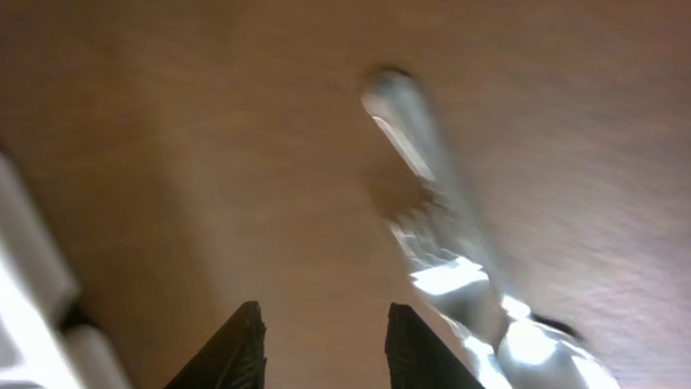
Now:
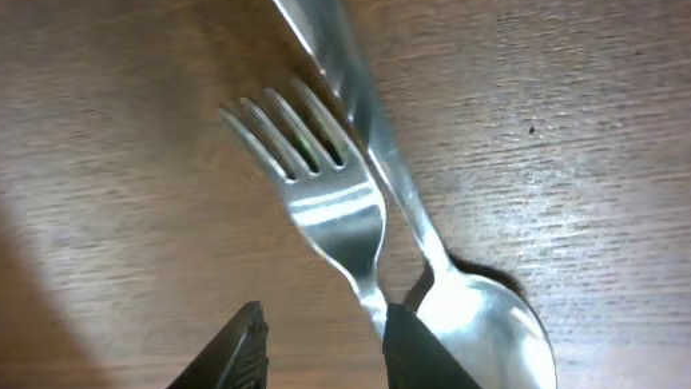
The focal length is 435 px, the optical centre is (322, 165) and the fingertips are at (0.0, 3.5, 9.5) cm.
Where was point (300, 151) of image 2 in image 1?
[429, 244]
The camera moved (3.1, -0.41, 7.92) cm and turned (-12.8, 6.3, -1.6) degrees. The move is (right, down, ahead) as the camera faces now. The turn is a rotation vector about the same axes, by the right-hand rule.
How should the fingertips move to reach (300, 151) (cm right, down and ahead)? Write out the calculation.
Match in image 1: (429, 244)
Lens distortion: small
With the camera's turn undone = (429, 244) rotated by (12.8, -6.3, 1.6) degrees = (377, 147)
Shift in x = 377 - 300 = 77 px
Pixels from centre = 377 - 322 = 55 px
Depth = (focal length · move right - pixels from centre · move ahead) / shift = (435 · 3.1 - 55 · 7.92) / 77 = (1348.5 - 435.6) / 77 = 912.9 / 77 = 11.9 cm
Right of the camera = (x - centre x) · depth / focal length = (300 - 322) · 11.9 / 435 = -0.6 cm
Down from the camera = (y - centre y) · depth / focal length = (151 - 165) · 11.9 / 435 = -0.4 cm
Offset = (right, down, depth) - fingertips = (-0.6, -0.4, 11.9) - (0.0, 3.5, 9.5) = (-0.6, -3.9, 2.4) cm
Between the fingers? no
